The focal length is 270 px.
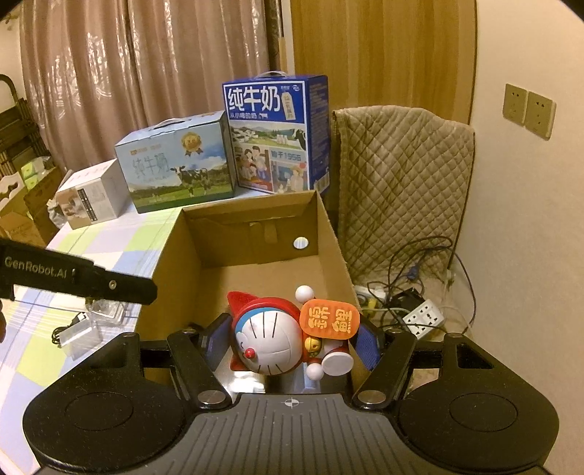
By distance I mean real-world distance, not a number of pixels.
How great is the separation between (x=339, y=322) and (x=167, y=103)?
162.6cm

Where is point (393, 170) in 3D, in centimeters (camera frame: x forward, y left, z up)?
(64.2, -26.2, 21.2)

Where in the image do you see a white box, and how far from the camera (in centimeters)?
[91, 197], 58.1 centimeters

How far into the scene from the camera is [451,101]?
0.57 meters

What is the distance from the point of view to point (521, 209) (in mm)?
460

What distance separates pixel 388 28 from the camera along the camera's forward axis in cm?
45.7

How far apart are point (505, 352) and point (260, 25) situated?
63.26 inches

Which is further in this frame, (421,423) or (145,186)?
(145,186)

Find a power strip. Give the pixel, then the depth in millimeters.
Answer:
(423, 318), 623 millimeters

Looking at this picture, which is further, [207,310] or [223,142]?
[223,142]

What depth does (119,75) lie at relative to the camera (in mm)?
1092

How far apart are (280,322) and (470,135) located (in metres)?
0.77

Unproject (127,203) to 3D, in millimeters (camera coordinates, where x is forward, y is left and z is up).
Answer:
(700, 483, 149)

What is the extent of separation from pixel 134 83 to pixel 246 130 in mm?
1151

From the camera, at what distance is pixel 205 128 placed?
0.53 meters

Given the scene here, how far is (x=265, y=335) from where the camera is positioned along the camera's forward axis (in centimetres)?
11.7

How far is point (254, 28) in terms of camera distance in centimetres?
99.5

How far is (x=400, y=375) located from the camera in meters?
0.07

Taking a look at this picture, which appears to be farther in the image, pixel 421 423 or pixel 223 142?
pixel 223 142
